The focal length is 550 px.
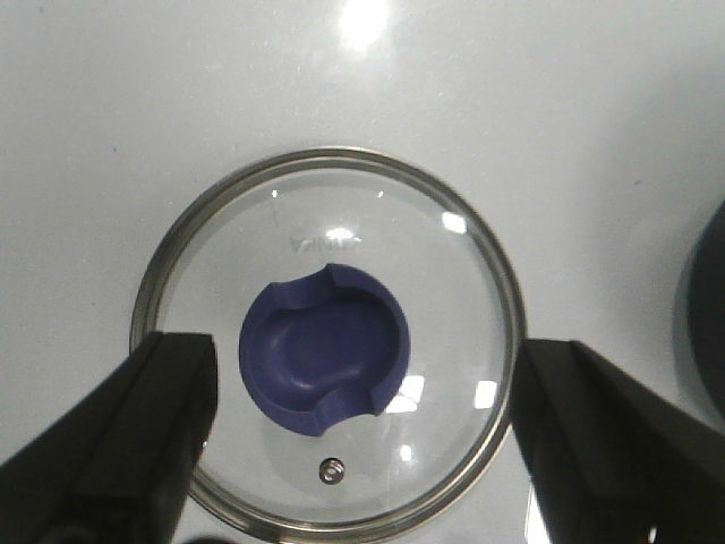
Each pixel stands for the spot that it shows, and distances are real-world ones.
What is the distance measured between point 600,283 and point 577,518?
0.191 meters

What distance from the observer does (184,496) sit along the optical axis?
0.089 metres

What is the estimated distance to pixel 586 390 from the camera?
0.093 m

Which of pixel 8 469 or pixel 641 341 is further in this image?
pixel 641 341

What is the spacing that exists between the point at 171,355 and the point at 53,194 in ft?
0.642

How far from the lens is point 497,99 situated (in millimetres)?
259

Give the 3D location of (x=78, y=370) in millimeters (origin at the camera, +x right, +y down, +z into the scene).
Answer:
(-126, 55, 248)

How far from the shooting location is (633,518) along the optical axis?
74 mm

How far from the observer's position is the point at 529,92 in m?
0.260

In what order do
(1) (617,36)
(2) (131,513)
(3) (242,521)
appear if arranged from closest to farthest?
(2) (131,513) → (3) (242,521) → (1) (617,36)

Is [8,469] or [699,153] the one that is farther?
[699,153]

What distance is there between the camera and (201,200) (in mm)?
253

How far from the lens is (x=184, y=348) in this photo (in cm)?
10.0

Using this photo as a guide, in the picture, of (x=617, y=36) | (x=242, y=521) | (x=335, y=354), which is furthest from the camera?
(x=617, y=36)

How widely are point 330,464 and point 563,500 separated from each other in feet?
0.571

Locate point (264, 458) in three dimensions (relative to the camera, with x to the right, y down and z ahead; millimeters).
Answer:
(-43, 92, 243)

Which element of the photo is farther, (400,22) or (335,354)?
(400,22)

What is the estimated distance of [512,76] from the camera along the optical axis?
10.24 inches

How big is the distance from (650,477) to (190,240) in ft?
0.706

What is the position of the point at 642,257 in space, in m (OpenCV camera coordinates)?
(0.126, 0.005, 0.252)

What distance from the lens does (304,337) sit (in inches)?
7.73

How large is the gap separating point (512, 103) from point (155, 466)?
23.0 cm

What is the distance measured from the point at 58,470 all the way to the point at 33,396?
209 mm
